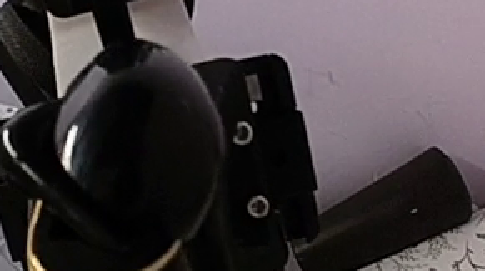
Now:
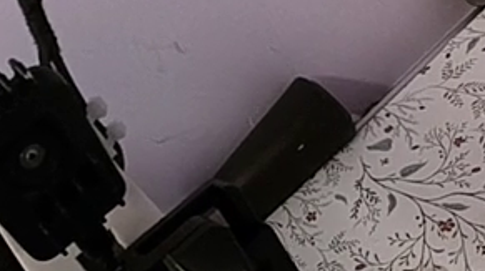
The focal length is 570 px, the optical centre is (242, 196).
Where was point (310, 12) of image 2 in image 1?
[465, 90]
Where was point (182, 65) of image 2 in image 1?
[329, 96]
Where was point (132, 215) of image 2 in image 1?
moved
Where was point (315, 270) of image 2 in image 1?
out of view
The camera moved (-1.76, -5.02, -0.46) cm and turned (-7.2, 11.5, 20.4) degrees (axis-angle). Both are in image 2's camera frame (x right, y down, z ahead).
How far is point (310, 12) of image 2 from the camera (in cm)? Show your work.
In image 1: (465, 90)
Lens distortion: too large to triangulate
Depth ≈ 66.5 cm
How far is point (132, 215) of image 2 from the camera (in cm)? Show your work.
In image 1: it moved, so can't triangulate
Depth ≈ 19.4 cm
